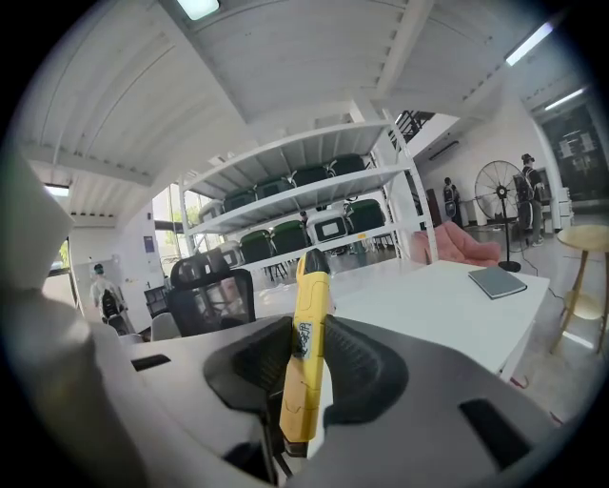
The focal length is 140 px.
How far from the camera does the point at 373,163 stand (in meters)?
1.588

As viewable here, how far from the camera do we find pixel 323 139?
3.642 feet

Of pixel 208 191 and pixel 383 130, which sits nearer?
pixel 383 130

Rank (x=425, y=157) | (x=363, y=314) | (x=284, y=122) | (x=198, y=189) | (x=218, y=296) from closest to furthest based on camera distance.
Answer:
(x=363, y=314)
(x=218, y=296)
(x=198, y=189)
(x=284, y=122)
(x=425, y=157)

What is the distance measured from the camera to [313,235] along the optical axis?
1.175m

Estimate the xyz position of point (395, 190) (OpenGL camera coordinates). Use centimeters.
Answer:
(101.0, 65.9, -144.5)

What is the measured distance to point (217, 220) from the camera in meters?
1.070

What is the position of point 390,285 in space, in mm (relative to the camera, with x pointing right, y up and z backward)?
(431, -196, -675)

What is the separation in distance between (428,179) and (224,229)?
6.339 meters

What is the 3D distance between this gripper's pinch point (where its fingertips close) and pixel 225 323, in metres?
0.802

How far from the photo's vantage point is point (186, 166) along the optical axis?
1.704 metres

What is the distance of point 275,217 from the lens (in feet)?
5.368

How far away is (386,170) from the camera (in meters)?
0.974

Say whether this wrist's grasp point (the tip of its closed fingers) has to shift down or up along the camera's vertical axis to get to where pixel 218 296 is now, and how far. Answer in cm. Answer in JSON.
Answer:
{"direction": "down", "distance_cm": 21.9}

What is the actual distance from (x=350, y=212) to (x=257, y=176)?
3.536 feet

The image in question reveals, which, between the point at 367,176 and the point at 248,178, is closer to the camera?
the point at 367,176

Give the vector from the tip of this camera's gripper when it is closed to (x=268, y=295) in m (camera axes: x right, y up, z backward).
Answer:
(-0.427, -0.491, -1.440)

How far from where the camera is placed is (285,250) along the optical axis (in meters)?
1.215

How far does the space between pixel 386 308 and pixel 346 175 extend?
2.989 feet

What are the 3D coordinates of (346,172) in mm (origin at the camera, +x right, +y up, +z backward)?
(335, 633, -1124)

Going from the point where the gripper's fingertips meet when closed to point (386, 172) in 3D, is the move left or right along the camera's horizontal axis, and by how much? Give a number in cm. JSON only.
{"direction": "right", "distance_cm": 64.2}

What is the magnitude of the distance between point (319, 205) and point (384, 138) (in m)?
1.191

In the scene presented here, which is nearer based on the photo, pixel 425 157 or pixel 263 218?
pixel 263 218

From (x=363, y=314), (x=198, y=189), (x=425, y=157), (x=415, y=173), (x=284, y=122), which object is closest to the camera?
(x=363, y=314)

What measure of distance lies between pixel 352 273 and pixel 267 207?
115.3 centimetres

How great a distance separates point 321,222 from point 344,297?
659 millimetres

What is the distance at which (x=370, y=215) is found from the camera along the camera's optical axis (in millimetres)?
1141
